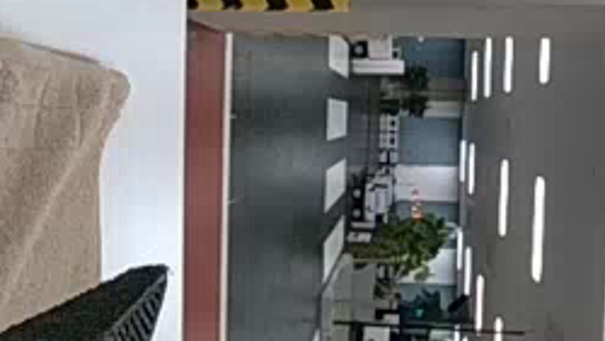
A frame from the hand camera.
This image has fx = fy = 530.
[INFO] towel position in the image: <35, 189>
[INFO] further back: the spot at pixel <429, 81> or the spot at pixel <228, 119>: the spot at pixel <429, 81>
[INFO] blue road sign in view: no
